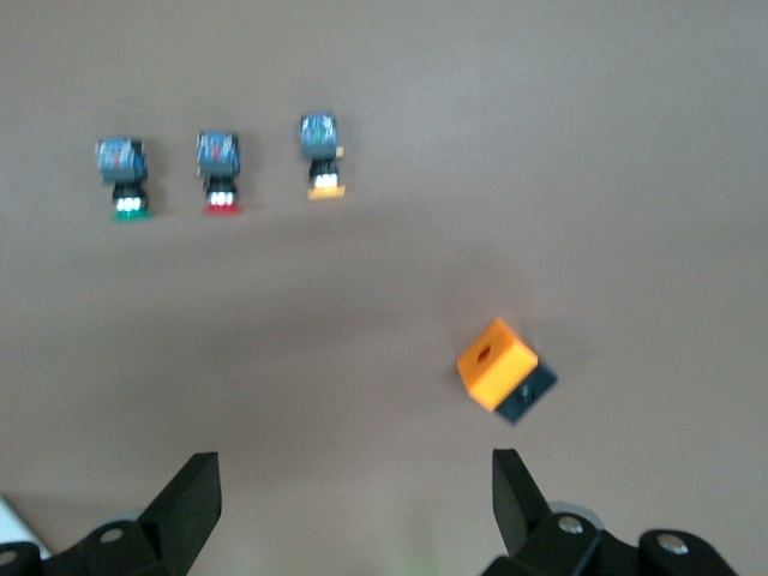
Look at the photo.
Measured along the approach axis, the fingertips are short of the orange block at (497, 360) by 0.302 meters.
Laterally, the orange block at (497, 360) lies away from the gripper tips by 0.125 meters to the right.
